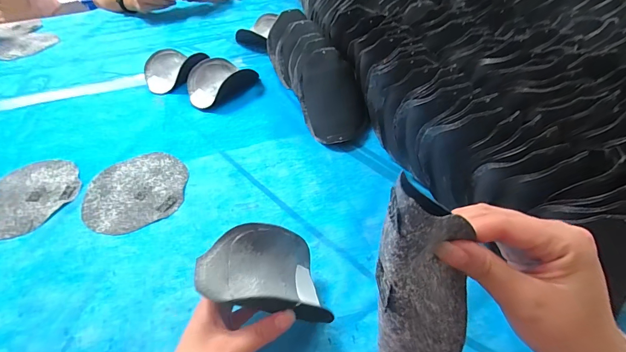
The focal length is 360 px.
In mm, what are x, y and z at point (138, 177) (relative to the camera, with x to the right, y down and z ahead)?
(-260, 3, 533)

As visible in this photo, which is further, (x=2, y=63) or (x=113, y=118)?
(x=2, y=63)

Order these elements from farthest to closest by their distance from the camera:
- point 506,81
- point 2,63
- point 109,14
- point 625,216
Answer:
point 109,14
point 2,63
point 506,81
point 625,216

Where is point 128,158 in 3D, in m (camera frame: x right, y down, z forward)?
(-0.292, -0.028, 0.565)

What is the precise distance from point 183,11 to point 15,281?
0.792 meters

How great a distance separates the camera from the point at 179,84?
686 mm

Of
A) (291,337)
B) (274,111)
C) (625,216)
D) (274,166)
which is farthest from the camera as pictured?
(274,111)

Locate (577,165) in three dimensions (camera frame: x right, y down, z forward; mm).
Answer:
(272, -10, 369)

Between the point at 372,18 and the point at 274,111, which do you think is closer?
the point at 372,18

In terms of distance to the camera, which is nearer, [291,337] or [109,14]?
[291,337]

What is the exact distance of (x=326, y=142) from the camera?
56.7 cm

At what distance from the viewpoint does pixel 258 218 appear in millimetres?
472

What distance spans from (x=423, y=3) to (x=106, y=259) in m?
0.608

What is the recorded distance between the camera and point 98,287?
41.5 cm

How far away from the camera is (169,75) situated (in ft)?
2.336

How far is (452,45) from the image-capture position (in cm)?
52.3

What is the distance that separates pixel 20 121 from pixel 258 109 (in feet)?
1.431

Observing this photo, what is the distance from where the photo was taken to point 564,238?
193 mm

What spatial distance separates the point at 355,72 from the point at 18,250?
53.2cm

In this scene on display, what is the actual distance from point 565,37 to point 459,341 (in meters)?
0.484

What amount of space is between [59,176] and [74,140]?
89mm

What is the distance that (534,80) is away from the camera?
0.416 metres

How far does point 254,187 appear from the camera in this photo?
50.9 centimetres
